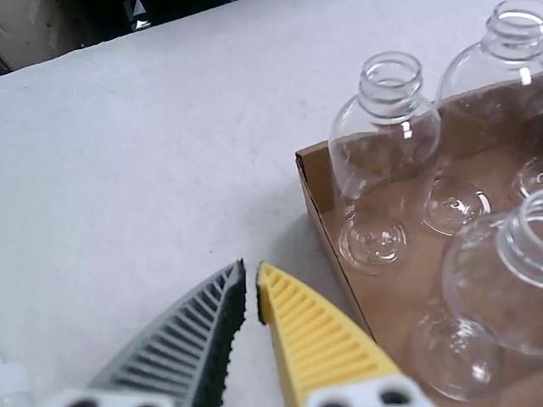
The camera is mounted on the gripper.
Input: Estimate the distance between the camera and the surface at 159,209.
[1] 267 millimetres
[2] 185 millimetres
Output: 1
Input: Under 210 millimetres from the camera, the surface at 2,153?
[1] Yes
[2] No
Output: 2
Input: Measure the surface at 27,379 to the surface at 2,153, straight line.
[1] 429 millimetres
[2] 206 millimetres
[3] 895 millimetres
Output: 2
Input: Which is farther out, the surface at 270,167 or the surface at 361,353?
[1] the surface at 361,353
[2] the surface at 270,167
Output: 2
